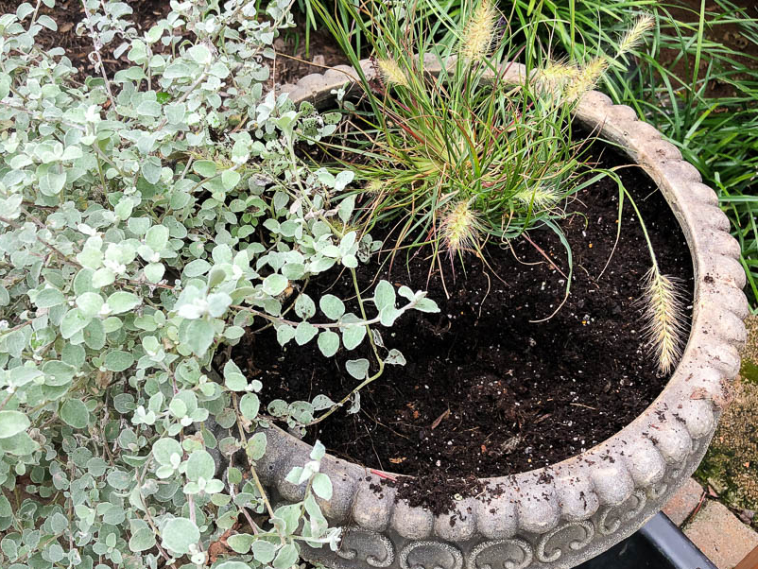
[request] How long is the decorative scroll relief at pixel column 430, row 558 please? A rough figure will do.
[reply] around 5 centimeters
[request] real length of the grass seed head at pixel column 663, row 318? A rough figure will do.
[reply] Approximately 9 centimeters.
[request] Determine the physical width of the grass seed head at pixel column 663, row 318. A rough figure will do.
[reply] 4 centimeters
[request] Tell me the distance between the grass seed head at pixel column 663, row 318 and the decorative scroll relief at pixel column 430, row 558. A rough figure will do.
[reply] The distance is about 29 centimeters.
